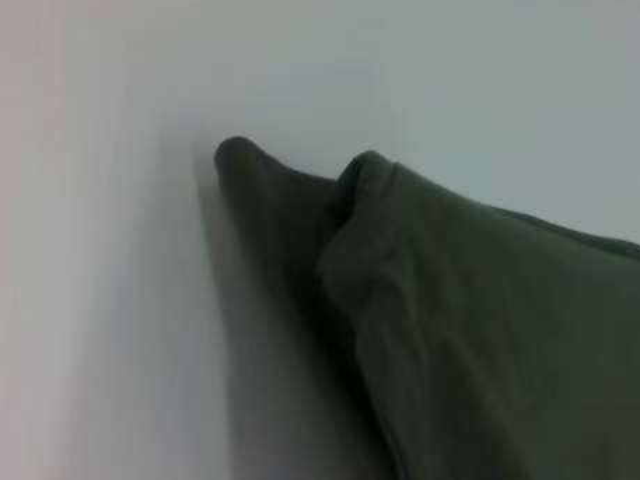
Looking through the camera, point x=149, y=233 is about twenty-three centimetres away.
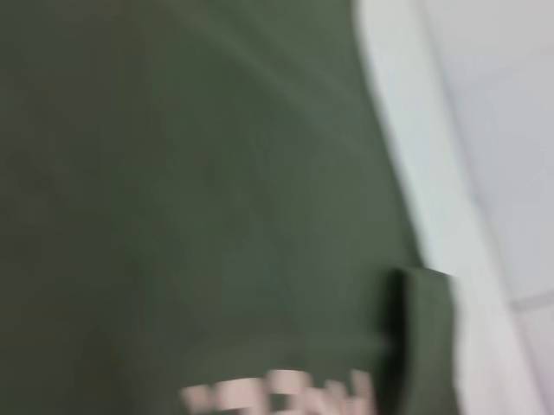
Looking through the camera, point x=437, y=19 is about ninety-four centimetres away.
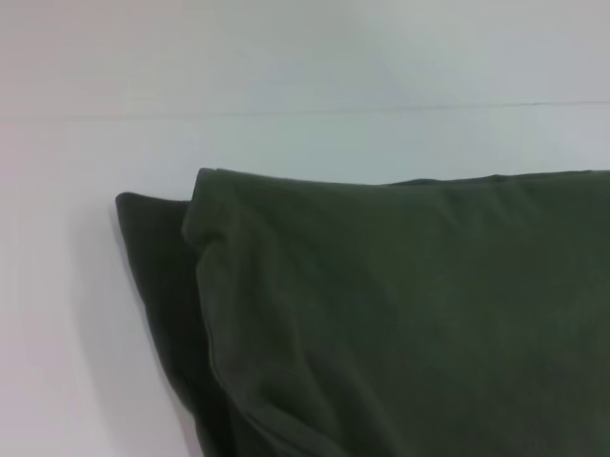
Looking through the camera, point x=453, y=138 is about forty-five centimetres away.
